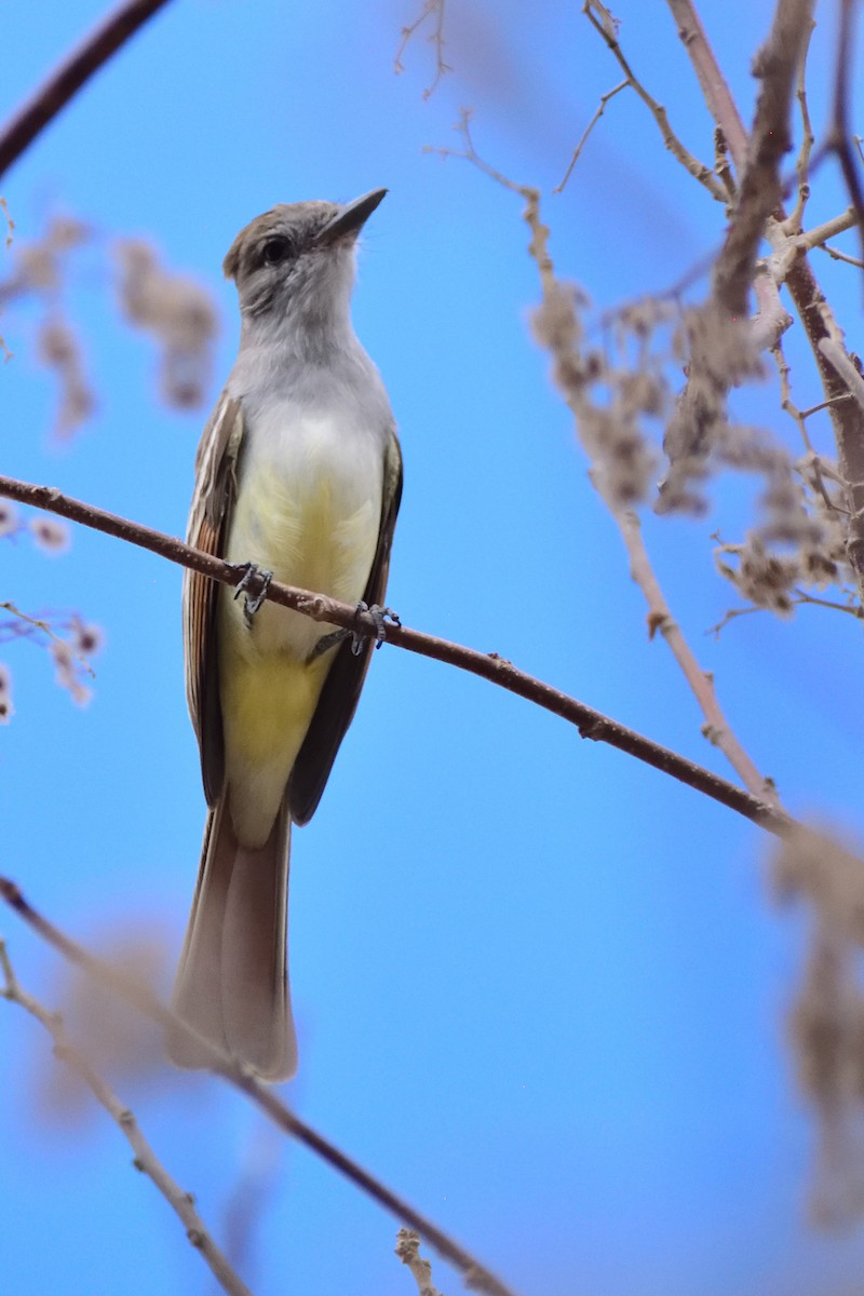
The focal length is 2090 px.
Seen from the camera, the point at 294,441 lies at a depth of 0.410 meters.
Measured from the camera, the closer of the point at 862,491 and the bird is the point at 862,491.
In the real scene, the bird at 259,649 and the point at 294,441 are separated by 0.045 meters, point to point.
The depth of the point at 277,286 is 0.449 meters.
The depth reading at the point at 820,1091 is 0.211 meters.
